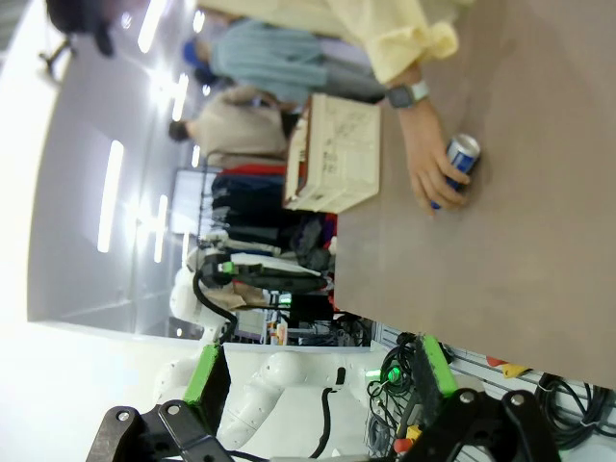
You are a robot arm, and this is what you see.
What depth would a depth sensor at the camera report for the spot at (504, 86)?
=> About 0.43 m.
What depth would a depth sensor at the camera report for the spot at (90, 316)?
=> About 2.63 m.
What depth would a depth sensor at the camera report for the spot at (166, 321)?
=> About 4.38 m.
What depth would a depth sensor at the camera report for the spot at (105, 166)?
=> About 2.82 m.
What depth would a depth sensor at the camera report for the spot at (14, 192)?
=> About 1.54 m.
What depth would a depth sensor at the camera report for the spot at (231, 48)?
=> About 1.87 m.
camera to the spot at (98, 320) distance pls
=> About 2.76 m.
Could you tell me how far apart the spot at (98, 320) and the spot at (105, 166) really are?
=> About 1.43 m.
